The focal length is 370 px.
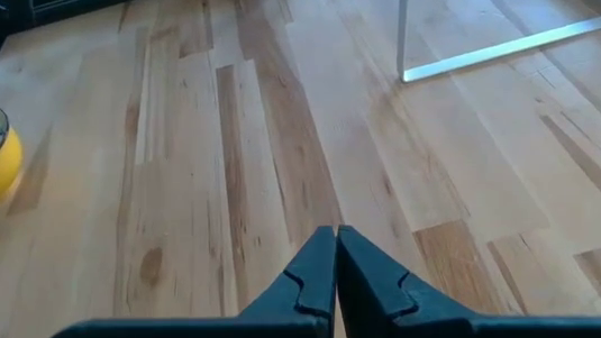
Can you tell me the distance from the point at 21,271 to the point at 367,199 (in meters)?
0.29

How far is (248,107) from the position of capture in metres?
0.37

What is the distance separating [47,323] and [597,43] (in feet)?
1.72

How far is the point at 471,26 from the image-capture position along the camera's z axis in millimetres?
381

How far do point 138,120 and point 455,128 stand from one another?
31.2 centimetres

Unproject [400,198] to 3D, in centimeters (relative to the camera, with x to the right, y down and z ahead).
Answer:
(7.7, 2.2, 27.8)

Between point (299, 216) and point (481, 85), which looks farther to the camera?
point (481, 85)

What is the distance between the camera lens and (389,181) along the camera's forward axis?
0.29m

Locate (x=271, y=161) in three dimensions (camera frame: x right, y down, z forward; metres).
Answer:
(-0.025, -0.007, 0.322)

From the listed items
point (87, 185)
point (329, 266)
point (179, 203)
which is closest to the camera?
point (329, 266)

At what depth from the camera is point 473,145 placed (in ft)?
0.97

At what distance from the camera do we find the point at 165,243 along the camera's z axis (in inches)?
11.44

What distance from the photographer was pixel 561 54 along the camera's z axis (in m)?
0.34

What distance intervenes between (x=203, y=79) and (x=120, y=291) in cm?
23.7

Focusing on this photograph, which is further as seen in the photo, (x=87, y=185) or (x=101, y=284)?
(x=87, y=185)

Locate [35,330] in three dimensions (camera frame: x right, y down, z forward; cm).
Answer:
(-19.6, 12.0, 26.6)

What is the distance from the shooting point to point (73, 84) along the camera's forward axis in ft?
1.47

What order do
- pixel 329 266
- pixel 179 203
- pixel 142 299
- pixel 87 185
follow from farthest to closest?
1. pixel 87 185
2. pixel 179 203
3. pixel 142 299
4. pixel 329 266

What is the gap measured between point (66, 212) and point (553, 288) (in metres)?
0.39

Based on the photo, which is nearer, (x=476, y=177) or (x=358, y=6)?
(x=476, y=177)

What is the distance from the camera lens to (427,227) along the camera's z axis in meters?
0.26

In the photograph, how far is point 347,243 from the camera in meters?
0.09

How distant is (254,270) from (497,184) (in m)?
0.19
